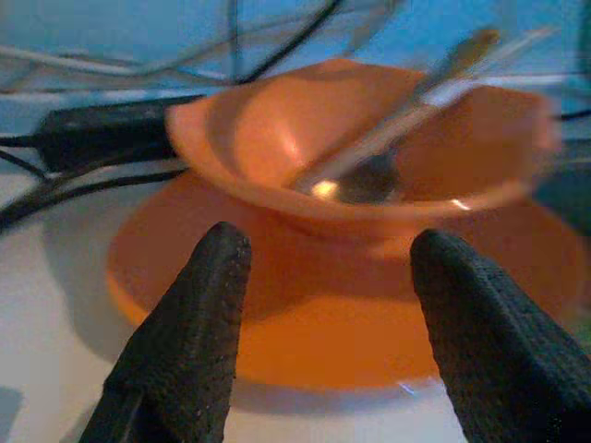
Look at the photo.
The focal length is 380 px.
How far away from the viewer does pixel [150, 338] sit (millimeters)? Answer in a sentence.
The depth is 64 mm.
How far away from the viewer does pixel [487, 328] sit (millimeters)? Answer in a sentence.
The depth is 66 mm.
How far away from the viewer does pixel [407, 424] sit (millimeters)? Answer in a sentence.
The depth is 138 mm.
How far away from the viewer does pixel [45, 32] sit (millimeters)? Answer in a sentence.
The depth is 293 mm.
